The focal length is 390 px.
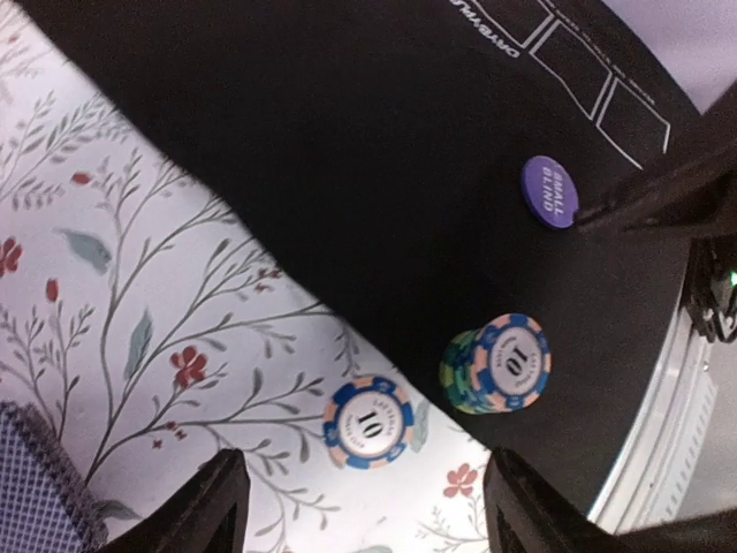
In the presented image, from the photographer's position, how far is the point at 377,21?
20.3 cm

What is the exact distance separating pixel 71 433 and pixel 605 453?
0.874ft

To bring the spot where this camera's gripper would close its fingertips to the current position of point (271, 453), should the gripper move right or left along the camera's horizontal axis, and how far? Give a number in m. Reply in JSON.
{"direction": "left", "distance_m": 0.037}

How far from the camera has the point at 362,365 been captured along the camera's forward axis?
0.161m

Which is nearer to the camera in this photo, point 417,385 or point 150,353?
point 150,353

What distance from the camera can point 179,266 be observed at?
0.144m

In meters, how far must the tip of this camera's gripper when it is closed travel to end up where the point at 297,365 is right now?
0.066

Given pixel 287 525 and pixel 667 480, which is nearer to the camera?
pixel 287 525

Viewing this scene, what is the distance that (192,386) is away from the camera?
0.137 metres

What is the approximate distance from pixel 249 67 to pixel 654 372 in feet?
1.062

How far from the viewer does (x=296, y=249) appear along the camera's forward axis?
0.159 m

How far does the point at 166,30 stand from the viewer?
0.522 feet

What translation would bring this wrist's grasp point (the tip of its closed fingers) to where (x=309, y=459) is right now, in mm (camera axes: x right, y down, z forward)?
(-23, 24, 51)

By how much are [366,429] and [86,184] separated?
15.8 cm

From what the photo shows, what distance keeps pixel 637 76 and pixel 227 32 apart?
1.241 feet

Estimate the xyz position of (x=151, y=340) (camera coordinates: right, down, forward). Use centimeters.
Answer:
(-8.3, 2.7, 13.5)

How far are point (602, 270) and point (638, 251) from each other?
0.157 feet

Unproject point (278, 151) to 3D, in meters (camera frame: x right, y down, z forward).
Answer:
(-0.038, -0.053, 0.165)

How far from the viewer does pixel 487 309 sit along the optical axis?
7.24 inches

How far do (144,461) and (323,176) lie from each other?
14.1 centimetres

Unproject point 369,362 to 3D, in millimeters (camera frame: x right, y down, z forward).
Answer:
(2, 38, 162)

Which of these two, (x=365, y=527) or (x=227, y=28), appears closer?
(x=365, y=527)

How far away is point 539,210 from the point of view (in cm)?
20.8

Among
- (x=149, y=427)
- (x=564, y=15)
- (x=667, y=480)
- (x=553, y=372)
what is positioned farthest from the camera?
(x=564, y=15)

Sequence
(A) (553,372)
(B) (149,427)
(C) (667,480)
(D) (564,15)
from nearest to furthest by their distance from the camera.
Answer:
(B) (149,427)
(A) (553,372)
(C) (667,480)
(D) (564,15)

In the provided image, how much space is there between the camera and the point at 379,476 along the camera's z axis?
15.2cm

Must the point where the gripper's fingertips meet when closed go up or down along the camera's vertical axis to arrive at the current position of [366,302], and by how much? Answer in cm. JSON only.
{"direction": "up", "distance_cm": 3.9}
